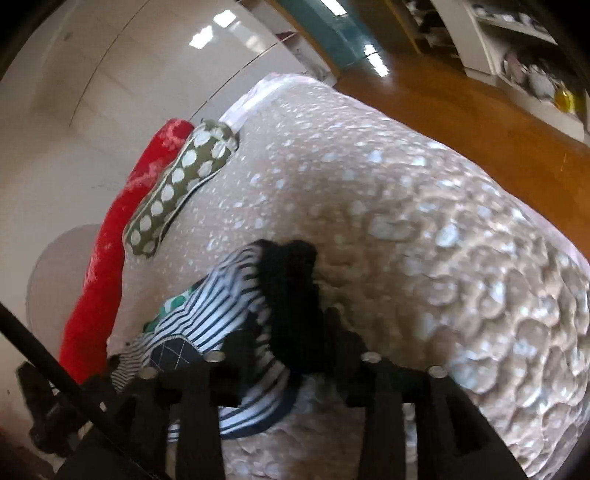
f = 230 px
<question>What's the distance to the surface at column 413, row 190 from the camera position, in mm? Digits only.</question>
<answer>126</answer>
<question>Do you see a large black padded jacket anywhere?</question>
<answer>No</answer>
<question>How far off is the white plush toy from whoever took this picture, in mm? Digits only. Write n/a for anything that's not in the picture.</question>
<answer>n/a</answer>
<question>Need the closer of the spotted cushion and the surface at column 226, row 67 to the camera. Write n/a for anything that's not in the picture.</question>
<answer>spotted cushion</answer>
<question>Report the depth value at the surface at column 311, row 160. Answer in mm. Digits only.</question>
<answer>205</answer>
